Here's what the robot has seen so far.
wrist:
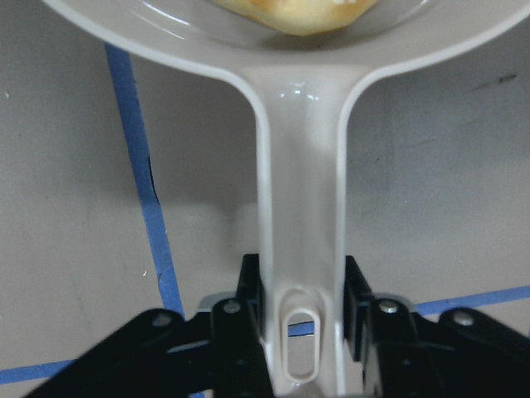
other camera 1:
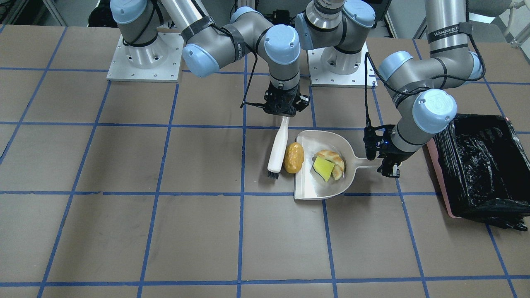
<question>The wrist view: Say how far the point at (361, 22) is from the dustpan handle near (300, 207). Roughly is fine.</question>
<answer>Best guess: 8 centimeters.</answer>
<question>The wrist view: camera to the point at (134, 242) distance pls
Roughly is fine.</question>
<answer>Depth: 21 centimeters.</answer>
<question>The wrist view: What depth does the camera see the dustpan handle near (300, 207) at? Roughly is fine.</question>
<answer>The dustpan handle near (300, 207) sits about 14 centimeters away.</answer>
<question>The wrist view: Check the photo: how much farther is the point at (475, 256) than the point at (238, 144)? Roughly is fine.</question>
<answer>3 centimeters, approximately.</answer>
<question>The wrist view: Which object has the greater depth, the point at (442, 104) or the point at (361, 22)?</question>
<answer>The point at (442, 104) is more distant.</answer>
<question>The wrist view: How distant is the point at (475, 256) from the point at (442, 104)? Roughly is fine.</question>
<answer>That's roughly 10 centimeters.</answer>
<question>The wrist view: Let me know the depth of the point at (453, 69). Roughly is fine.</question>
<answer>It's 21 centimeters away.</answer>
